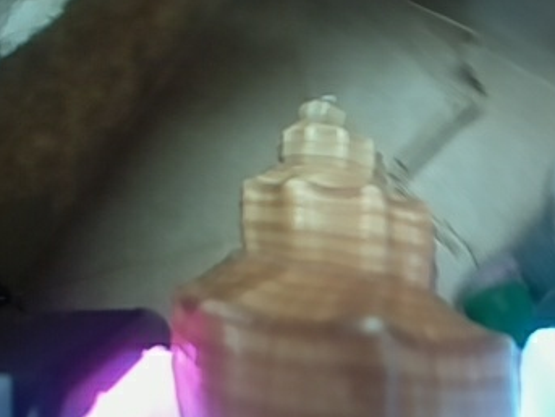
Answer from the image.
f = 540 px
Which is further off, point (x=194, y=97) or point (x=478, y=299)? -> point (x=194, y=97)
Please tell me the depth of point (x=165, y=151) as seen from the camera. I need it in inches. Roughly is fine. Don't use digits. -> seven inches
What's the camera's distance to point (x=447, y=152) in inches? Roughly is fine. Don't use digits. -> six inches
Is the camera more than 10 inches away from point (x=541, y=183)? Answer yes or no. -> no
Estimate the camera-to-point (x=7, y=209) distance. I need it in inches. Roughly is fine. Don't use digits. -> six inches
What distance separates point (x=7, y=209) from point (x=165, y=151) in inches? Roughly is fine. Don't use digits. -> two inches
